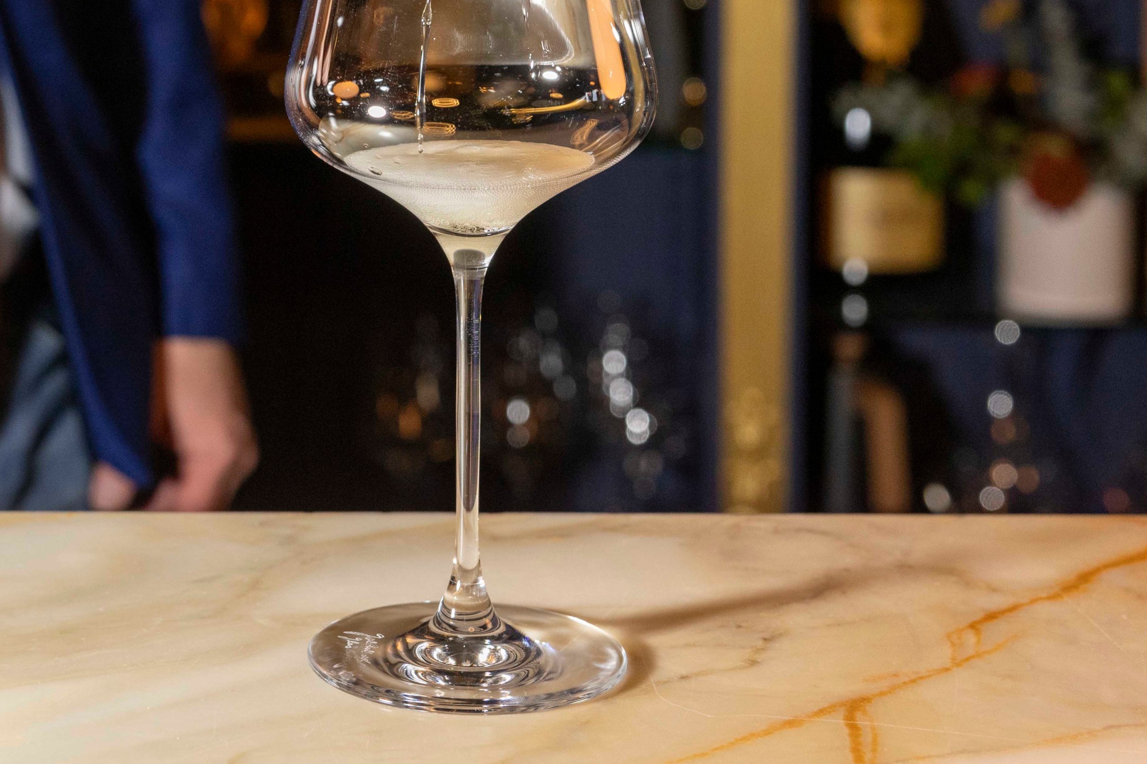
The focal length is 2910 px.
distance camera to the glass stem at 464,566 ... 68.8 centimetres
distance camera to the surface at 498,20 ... 69.7 centimetres
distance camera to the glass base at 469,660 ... 67.2 centimetres
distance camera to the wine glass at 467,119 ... 70.5 centimetres
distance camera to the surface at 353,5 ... 70.2 centimetres
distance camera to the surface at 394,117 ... 70.4 centimetres
